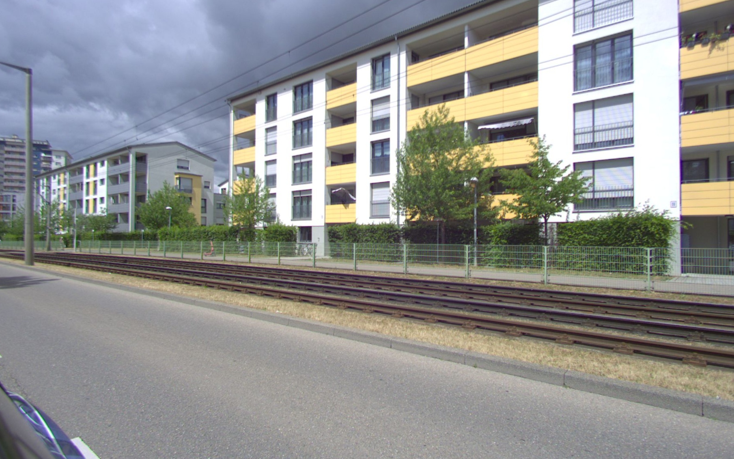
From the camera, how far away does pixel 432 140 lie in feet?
66.6

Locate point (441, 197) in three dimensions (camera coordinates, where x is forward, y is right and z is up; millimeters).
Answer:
(18399, 3368, 1417)

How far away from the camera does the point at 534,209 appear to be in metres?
16.7

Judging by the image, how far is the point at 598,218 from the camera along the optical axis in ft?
60.1

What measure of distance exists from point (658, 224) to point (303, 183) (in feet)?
75.8

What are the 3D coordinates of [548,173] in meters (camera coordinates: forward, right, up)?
(16.29, 7.32, 2.19)

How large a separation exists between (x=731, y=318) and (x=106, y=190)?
69.9 metres

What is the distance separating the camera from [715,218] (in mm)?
17325

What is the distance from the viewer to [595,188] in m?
18.4

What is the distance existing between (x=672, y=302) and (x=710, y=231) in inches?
474

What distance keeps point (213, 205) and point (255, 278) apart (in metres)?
55.6

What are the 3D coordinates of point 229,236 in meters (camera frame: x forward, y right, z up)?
(31.71, -10.73, -0.51)

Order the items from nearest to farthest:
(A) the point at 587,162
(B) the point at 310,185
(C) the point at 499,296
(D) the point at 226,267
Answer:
(C) the point at 499,296 < (A) the point at 587,162 < (D) the point at 226,267 < (B) the point at 310,185

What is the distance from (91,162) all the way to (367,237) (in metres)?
60.6

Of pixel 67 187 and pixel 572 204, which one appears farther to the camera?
pixel 67 187

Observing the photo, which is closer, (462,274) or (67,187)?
(462,274)

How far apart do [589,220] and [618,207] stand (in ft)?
10.2

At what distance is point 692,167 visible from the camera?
18.1 meters

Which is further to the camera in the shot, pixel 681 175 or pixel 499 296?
pixel 681 175

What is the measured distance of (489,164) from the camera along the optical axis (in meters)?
21.7

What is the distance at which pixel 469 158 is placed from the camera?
1841cm

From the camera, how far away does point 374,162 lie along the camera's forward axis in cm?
2687

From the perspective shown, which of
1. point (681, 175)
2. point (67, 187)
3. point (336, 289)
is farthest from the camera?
point (67, 187)
